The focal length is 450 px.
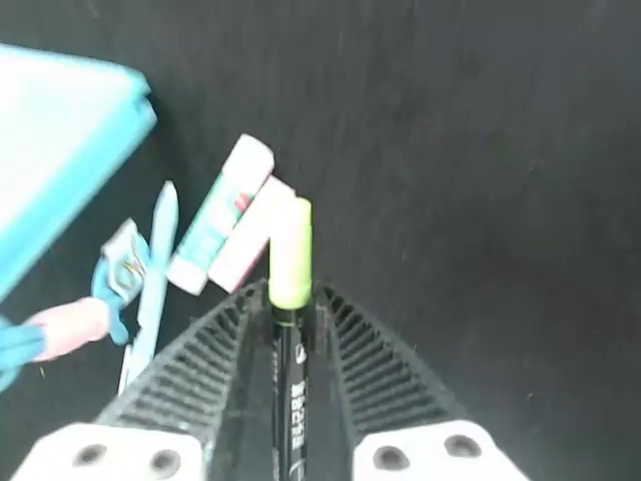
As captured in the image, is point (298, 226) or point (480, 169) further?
point (480, 169)

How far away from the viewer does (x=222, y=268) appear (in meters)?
0.236

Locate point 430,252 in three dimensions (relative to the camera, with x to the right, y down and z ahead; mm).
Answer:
(63, 9, 250)

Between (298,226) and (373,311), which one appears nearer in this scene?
(298,226)

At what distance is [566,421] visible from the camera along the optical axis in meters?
0.238

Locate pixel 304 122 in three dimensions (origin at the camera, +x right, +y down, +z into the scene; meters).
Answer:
(-0.006, -0.065, 0.260)

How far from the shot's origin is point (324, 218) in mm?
254

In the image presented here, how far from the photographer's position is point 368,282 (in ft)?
0.818

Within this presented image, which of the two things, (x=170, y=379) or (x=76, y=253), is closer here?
(x=170, y=379)

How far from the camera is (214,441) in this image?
80 mm

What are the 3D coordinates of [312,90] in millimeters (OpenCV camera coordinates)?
(-1, -84, 262)

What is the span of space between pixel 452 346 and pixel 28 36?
0.992ft

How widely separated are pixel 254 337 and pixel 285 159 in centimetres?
15.8

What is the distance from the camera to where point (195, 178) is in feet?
0.845

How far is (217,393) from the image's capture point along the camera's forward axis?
0.292 ft

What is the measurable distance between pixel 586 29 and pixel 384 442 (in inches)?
11.02

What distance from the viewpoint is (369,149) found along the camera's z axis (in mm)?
258

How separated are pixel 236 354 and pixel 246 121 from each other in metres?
0.186

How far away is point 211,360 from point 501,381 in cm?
19.5

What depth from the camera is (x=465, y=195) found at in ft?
0.832

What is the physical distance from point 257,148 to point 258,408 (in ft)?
0.461
